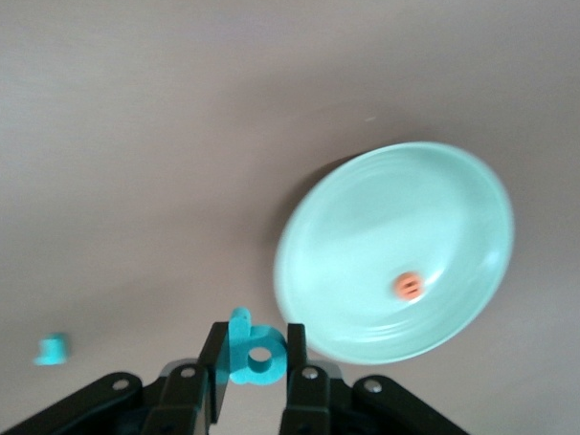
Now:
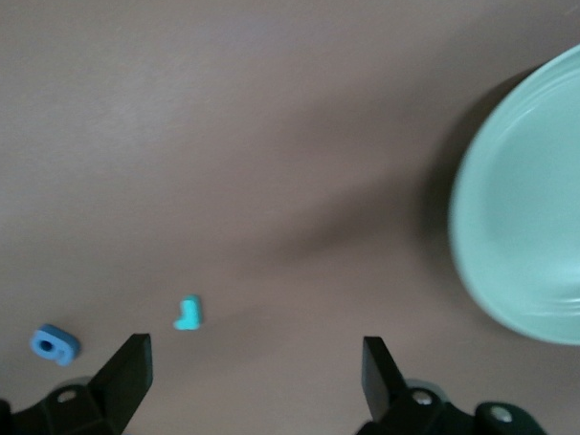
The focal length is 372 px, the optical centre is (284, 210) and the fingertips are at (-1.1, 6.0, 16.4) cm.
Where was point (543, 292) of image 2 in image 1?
[346, 321]
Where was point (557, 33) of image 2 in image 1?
[361, 135]
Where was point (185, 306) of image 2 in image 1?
[47, 344]
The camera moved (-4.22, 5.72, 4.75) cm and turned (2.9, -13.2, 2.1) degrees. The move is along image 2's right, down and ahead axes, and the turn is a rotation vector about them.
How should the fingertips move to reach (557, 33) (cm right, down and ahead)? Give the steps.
Match in image 1: (361, 135)
Lens distortion: small
Corrected for the turn = (361, 135) rotated by (-2.9, 13.2, -2.1) degrees = (453, 145)
Disparity in y = 145 - 33 = 112 px
Pixels from centre = 145 - 210 = -65 px
Depth = (focal length × move down - pixels from centre × move ahead) / disparity = (372 × 5.72 - (-65) × 4.75) / 112 = (2127.84 - (-308.75)) / 112 = 2436.59 / 112 = 21.8 cm
Right of the camera ≈ 16.2 cm
Down from the camera ≈ -10.5 cm
Offset = (right, down, depth) - fingertips = (16.2, -10.5, 21.8) - (-1.1, 6.0, 16.4) = (17.3, -16.5, 5.4) cm
Between the fingers? no
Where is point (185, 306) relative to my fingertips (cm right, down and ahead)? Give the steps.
Match in image 1: (47, 344)
Lens distortion: small
Corrected for the turn = (47, 344) rotated by (-2.9, 13.2, -2.1) degrees = (155, 357)
Disparity in y = 357 - 306 = 51 px
Pixels from centre = 357 - 210 = 147 px
Depth = (focal length × move down - pixels from centre × move ahead) / disparity = (372 × 5.72 - 147 × 4.75) / 51 = (2127.84 - 698.25) / 51 = 1429.59 / 51 = 28.0 cm
Right of the camera = (x - centre x) × depth / focal length = (185 - 284) × 28.0 / 372 = -7.5 cm
Down from the camera = (y - centre y) × depth / focal length = (306 - 210) × 28.0 / 372 = 7.2 cm
Offset = (right, down, depth) - fingertips = (-7.5, 7.2, 28.0) - (-1.1, 6.0, 16.4) = (-6.4, 1.2, 11.6) cm
Between the fingers? no
